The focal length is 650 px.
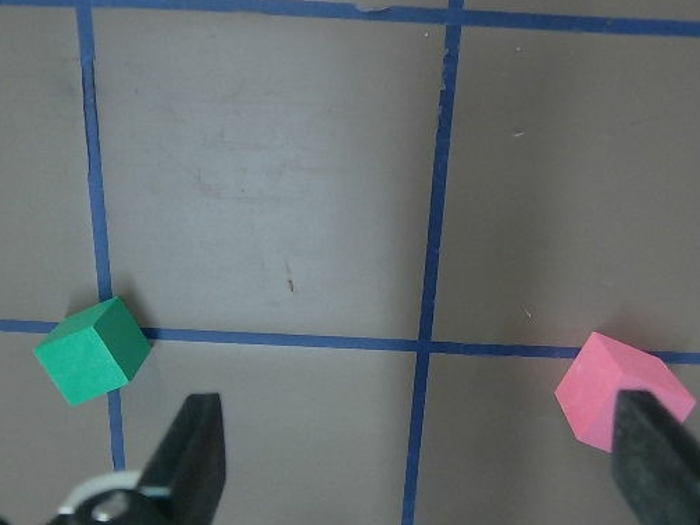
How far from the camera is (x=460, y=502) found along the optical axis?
21.57 inches

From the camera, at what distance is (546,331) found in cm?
48.9

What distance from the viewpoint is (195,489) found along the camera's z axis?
0.125m

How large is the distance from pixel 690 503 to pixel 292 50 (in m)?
0.374

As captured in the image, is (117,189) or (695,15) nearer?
(695,15)

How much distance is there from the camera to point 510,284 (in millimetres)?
476

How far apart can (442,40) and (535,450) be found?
0.330 metres

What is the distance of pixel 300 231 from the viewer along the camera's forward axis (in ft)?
1.533

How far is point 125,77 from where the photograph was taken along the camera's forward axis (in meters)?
0.433

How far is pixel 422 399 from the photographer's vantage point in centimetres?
51.3

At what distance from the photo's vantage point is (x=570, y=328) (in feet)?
1.599

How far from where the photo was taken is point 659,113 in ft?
1.406

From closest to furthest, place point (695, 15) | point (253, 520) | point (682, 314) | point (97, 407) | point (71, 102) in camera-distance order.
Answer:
point (695, 15)
point (71, 102)
point (682, 314)
point (97, 407)
point (253, 520)

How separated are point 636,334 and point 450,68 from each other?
24.5 cm

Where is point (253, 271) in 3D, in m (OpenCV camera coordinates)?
(-0.071, 0.007, 0.480)

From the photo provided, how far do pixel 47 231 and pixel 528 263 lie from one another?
348mm

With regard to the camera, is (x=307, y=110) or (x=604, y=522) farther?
(x=604, y=522)

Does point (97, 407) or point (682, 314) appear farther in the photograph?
point (97, 407)

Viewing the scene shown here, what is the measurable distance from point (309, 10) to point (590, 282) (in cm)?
27.6

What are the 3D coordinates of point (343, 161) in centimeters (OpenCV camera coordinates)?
(-0.4, -7.0, 44.8)

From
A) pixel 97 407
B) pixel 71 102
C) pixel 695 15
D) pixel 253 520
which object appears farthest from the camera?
pixel 253 520

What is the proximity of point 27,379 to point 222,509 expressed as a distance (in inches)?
7.49

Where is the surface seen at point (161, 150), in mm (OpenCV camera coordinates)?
(-129, -77, 450)
